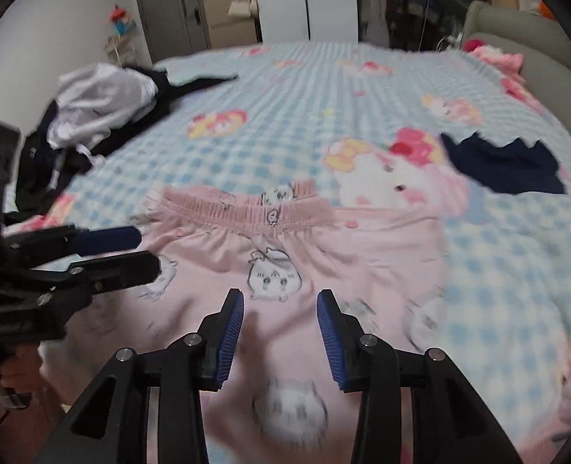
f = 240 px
The 3D distance between the spot at (385, 258) and the spot at (152, 367) comes to 13.5 centimeters.
The 3D distance between the spot at (145, 73) and the spot at (369, 115) comes to 50.1 centimeters.
The 3D distance between the spot at (199, 89) and the spot at (371, 159) comes to 54.3 centimeters.
The depth at the spot at (369, 115) is 34.5 centimeters.
Ranking the spot at (371, 159) and the spot at (152, 367) by depth, the farther comes out as the spot at (371, 159).
Relative to the camera, the spot at (199, 89) sits at a depth of 54.3 centimeters.
